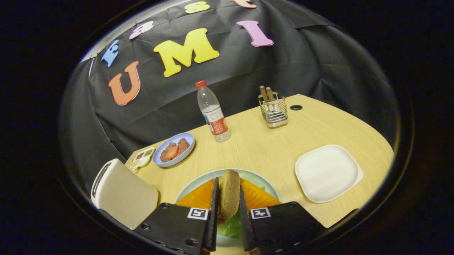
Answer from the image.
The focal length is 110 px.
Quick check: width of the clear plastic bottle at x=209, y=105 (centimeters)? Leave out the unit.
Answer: 6.1
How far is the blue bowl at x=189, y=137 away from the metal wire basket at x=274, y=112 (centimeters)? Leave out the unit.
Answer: 34.7
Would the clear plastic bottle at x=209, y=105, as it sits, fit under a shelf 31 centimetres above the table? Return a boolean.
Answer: True
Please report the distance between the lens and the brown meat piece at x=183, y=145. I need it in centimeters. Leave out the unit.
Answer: 41.8
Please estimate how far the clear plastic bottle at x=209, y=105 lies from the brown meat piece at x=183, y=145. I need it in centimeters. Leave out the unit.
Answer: 21.5
